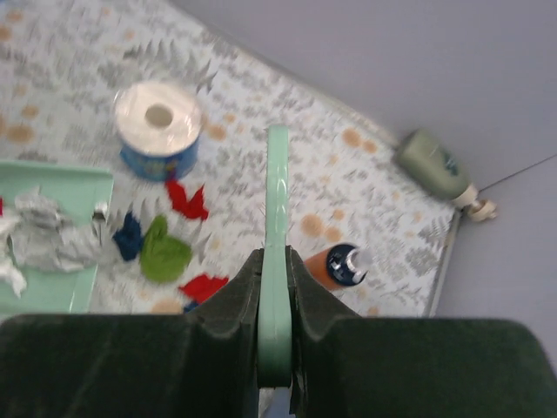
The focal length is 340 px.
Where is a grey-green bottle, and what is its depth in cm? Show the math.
Location: (431, 165)
Endpoints: (431, 195), (462, 164)
Size in the image = sqrt((462 - 431)^2 + (195 - 164)^2) = 44 px
Real size: about 8.0 cm
Distance = focal length * real size / size in the image = 340 * 8.0 / 44 = 61.8 cm
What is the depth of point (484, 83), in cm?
52.9
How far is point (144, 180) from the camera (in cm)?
51.6
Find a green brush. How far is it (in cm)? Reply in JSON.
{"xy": [277, 200], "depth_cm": 15.3}
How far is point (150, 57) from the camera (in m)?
0.58
